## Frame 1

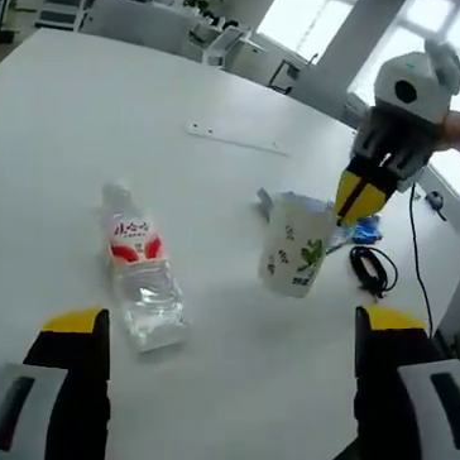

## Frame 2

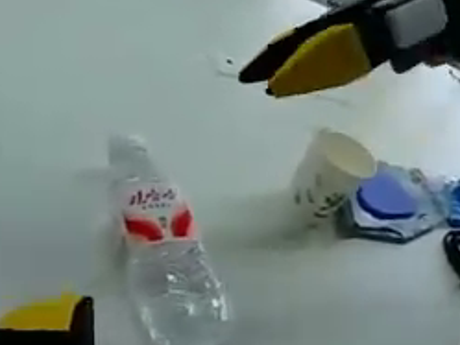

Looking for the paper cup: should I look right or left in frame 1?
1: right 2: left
1: right
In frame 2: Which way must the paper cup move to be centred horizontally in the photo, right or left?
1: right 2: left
2: left
